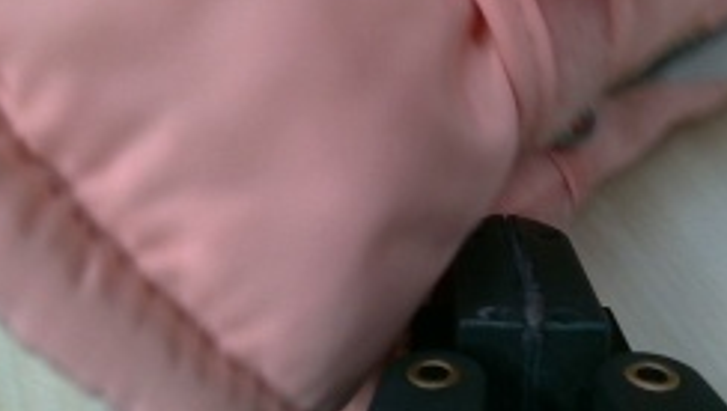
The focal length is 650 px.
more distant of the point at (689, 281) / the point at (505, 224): The point at (689, 281)
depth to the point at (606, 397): 7 centimeters
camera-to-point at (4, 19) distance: 8 centimeters
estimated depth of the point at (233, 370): 8 centimeters
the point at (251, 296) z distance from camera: 8 centimeters
